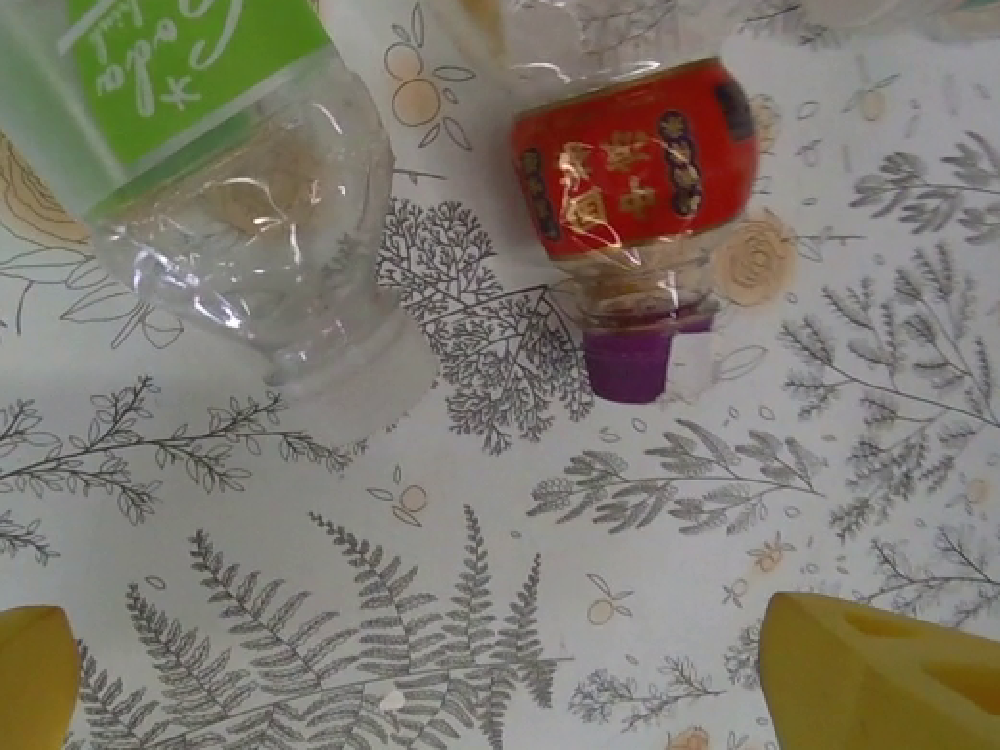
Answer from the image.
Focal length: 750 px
**Question:** How far should the fingers shift up or down, in the wrist frame, to be in line with the red-labelled bottle?
**Answer:** up 4.1 centimetres

**Question:** Do I correct left or right to get aligned with the red-labelled bottle?
**Answer:** right

**Question:** Along the approach axis only, how far from the fingertips to the red-labelled bottle?
**Answer:** 8.5 centimetres

